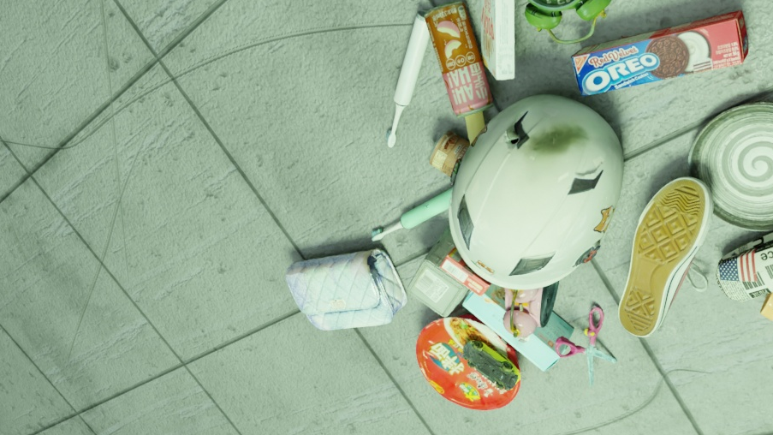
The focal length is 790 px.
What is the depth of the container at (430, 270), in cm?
123.3
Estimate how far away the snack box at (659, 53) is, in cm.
97.3
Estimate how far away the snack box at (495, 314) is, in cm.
125.0
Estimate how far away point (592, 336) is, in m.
1.22
